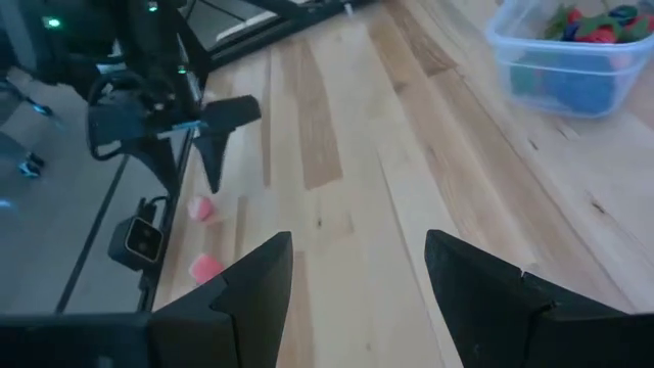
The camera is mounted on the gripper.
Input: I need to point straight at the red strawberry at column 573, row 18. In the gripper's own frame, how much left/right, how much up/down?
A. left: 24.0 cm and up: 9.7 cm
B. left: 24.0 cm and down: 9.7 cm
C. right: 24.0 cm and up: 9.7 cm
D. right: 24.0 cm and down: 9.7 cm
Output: C. right: 24.0 cm and up: 9.7 cm
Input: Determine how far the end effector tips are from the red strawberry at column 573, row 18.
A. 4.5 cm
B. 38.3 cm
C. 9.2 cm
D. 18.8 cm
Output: B. 38.3 cm
